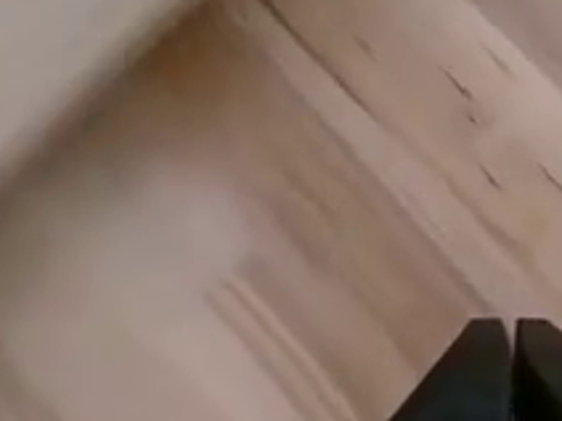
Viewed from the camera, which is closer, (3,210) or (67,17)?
(67,17)

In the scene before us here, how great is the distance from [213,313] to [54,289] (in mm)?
48

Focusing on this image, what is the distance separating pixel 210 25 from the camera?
0.27 metres

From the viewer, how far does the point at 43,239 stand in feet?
0.89

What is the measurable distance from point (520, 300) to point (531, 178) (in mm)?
36

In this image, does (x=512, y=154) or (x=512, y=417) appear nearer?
(x=512, y=417)

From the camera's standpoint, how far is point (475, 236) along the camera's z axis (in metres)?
0.25

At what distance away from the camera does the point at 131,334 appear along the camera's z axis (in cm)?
26.4

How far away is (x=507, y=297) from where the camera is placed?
0.25 m

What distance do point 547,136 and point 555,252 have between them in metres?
0.04

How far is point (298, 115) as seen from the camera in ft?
0.87

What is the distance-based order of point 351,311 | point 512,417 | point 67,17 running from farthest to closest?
point 351,311, point 67,17, point 512,417

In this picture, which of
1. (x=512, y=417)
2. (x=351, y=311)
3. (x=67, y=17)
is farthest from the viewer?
(x=351, y=311)

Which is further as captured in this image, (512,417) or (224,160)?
(224,160)

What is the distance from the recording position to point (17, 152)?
0.754 ft

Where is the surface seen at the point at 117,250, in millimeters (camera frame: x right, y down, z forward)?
(-46, 12, 268)

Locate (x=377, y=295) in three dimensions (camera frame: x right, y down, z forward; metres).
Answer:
(0.029, 0.025, 0.253)

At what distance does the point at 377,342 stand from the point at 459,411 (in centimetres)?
17.6

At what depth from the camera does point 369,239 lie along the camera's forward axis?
0.838ft

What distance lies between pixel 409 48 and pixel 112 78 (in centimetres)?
9.0

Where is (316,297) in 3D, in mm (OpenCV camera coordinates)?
(11, 26, 256)

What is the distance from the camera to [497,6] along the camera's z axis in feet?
0.85

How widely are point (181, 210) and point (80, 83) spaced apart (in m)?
0.05
